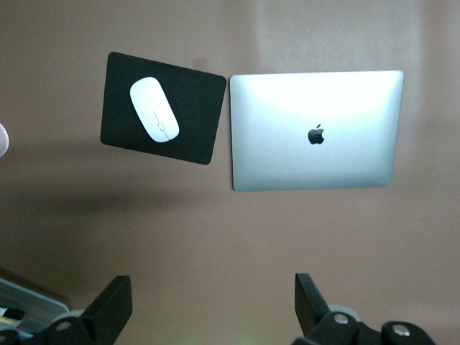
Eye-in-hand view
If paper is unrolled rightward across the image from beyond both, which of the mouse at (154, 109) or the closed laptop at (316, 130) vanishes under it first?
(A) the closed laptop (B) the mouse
B
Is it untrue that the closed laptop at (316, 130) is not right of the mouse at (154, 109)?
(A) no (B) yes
B
